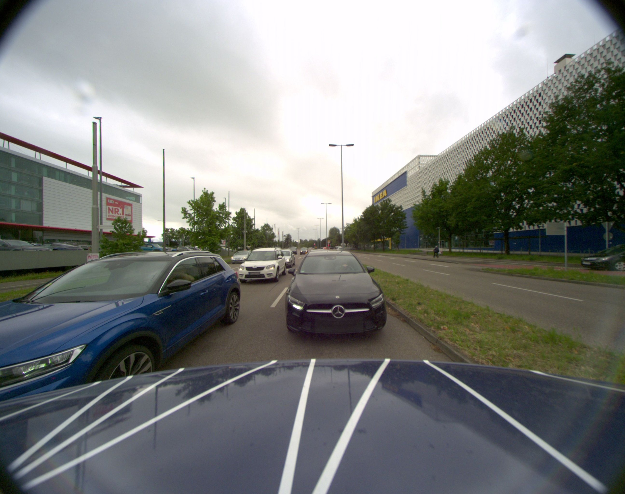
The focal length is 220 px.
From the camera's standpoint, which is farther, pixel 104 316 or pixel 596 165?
pixel 596 165

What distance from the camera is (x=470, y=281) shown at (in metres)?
10.5

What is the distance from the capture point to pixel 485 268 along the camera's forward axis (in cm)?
1753

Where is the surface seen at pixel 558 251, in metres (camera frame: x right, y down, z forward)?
(38.41, 0.34, 34.50)

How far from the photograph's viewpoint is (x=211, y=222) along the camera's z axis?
31521 millimetres

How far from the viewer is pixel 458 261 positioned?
79.5 feet

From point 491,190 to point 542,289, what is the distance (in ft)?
77.6

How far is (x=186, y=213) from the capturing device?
3066 cm

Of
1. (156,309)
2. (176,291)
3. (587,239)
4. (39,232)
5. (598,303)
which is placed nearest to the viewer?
(156,309)

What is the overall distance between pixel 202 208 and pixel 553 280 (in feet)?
114

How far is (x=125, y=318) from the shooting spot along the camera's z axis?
2254 millimetres

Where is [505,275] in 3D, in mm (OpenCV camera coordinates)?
(11099, 1479, 12688)

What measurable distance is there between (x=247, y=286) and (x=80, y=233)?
304ft

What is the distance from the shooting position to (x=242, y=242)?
1806 inches

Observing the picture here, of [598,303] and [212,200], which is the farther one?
[212,200]

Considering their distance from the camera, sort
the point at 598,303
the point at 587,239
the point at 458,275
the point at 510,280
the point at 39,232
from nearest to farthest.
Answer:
the point at 598,303, the point at 510,280, the point at 458,275, the point at 587,239, the point at 39,232

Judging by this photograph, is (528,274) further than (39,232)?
No

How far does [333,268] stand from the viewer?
6.69 metres

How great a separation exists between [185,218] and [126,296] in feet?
102

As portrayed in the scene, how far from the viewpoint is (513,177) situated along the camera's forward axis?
25.8 m

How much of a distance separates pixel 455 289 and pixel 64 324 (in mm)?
9997

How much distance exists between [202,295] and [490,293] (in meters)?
8.99

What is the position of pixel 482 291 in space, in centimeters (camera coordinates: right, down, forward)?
(616, 152, 801)
